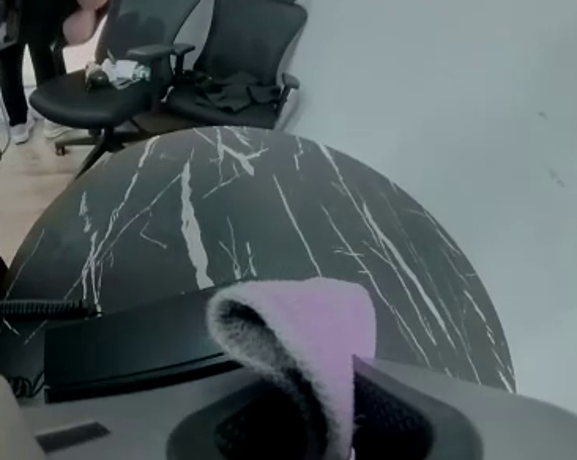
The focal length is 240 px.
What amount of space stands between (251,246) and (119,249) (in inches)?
5.95

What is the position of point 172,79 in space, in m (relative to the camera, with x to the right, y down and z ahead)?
(-0.570, -0.714, 1.015)

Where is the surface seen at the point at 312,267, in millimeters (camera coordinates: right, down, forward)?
(32, 49, 312)

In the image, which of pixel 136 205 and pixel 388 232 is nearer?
pixel 136 205

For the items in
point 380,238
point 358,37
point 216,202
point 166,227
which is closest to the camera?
point 166,227

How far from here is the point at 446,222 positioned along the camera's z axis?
0.538 m

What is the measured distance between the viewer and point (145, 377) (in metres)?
0.132

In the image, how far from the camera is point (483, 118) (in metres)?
0.438

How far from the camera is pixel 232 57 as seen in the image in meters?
1.165

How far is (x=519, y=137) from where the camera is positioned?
1.208 feet

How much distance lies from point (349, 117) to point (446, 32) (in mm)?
460

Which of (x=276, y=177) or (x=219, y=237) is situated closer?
(x=219, y=237)

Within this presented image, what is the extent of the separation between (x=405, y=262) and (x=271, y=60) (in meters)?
1.343

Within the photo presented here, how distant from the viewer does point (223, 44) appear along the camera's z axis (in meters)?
1.121

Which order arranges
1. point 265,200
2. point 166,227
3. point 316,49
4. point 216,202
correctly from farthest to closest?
point 316,49
point 265,200
point 216,202
point 166,227

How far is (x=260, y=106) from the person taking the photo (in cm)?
115.9

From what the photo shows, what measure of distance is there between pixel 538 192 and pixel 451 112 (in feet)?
1.007

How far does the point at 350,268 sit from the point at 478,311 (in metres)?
0.310

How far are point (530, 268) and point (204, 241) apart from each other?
0.624 m

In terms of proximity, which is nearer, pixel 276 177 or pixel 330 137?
pixel 276 177

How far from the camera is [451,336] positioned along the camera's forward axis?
31.0 cm

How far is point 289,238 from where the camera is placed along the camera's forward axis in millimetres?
330

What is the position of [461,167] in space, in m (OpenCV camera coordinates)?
(0.431, -0.165, 0.501)
